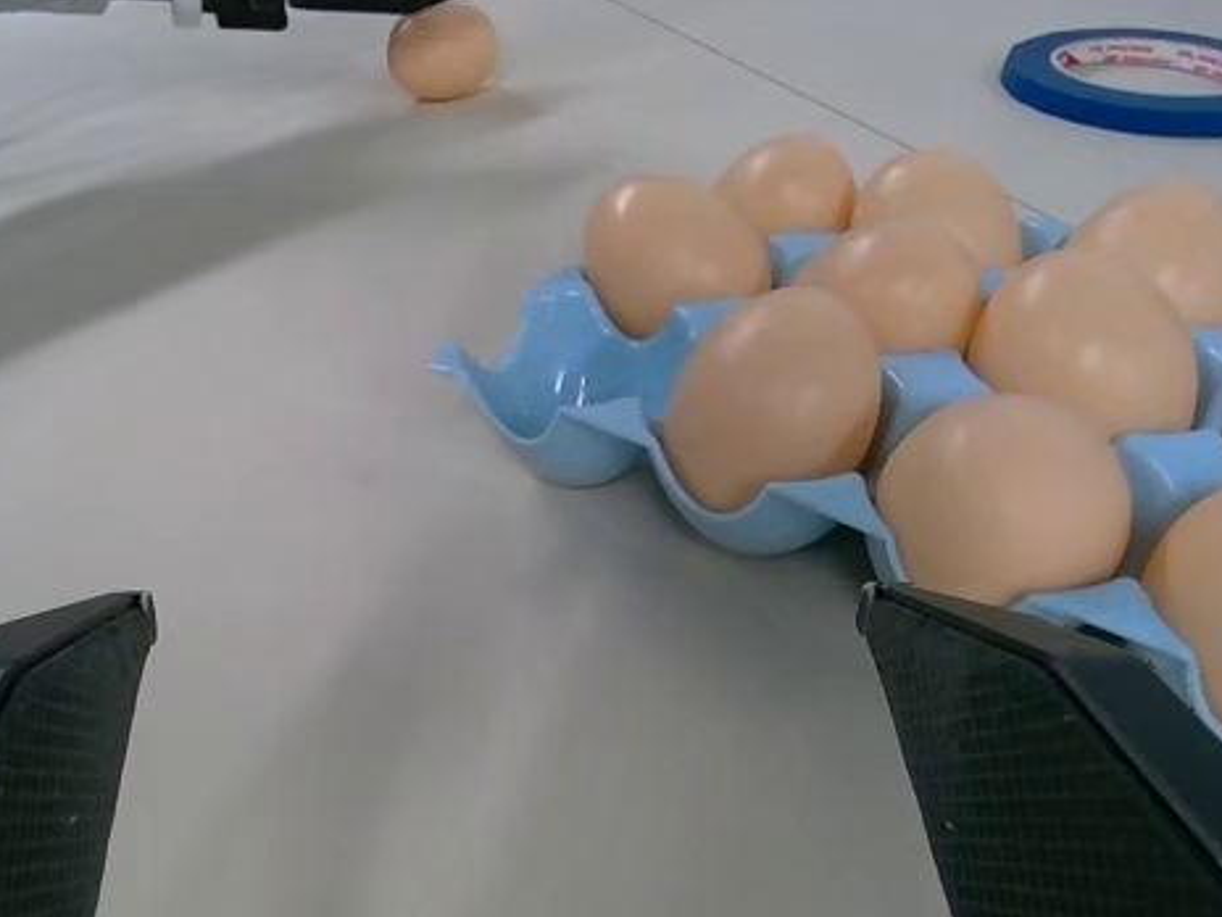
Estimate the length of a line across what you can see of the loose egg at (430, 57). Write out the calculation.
Real span ≈ 5.0 cm
Edge pixels: (391, 71), (496, 36)
Span in pixels = √((496 − 391)² + (71 − 36)²) = 111 px
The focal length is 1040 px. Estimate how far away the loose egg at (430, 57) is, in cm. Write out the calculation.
Depth = focal length × real span ÷ span in pixels = 1040 × 5.0 ÷ 111 = 46.8 cm
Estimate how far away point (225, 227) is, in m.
0.400
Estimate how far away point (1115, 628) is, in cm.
18.5
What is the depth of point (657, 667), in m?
0.207
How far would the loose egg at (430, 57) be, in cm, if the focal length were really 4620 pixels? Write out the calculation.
Depth = focal length × real span ÷ span in pixels = 4620 × 5.0 ÷ 111 = 208.1 cm
